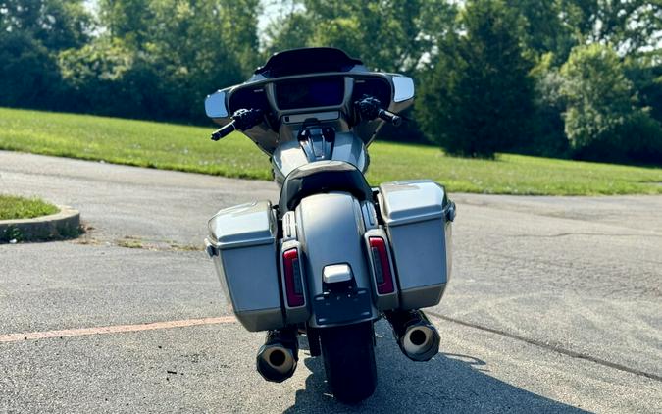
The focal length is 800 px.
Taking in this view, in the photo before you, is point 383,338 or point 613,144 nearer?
point 383,338

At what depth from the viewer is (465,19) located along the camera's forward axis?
52.0 m

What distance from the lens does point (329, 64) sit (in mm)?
4375

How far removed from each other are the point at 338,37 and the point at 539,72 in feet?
71.1

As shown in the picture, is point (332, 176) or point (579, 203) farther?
point (579, 203)

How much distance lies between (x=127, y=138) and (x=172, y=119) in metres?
36.5

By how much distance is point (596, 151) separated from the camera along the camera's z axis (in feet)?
206

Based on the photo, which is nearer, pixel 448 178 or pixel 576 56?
pixel 448 178

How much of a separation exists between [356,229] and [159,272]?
3.56m

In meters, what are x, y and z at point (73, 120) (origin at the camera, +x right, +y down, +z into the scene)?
(-12.59, -4.24, 39.06)

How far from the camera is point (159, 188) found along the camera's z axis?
13.1m

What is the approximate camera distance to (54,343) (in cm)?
452

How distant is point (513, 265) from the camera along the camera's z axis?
25.8 feet

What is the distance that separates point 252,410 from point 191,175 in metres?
12.7

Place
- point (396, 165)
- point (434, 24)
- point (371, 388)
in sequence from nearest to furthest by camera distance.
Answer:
1. point (371, 388)
2. point (396, 165)
3. point (434, 24)

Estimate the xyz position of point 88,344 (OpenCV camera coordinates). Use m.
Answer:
(-1.38, 0.79, 4.57)

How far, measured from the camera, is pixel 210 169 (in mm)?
17016

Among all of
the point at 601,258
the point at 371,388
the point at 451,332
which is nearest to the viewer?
the point at 371,388

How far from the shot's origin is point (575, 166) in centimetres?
4100

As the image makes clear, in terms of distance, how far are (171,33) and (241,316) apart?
71786mm

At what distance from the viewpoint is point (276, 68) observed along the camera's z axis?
439 cm

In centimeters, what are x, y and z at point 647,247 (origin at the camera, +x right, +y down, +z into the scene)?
(379, 49, 958)

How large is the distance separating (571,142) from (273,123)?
202 feet
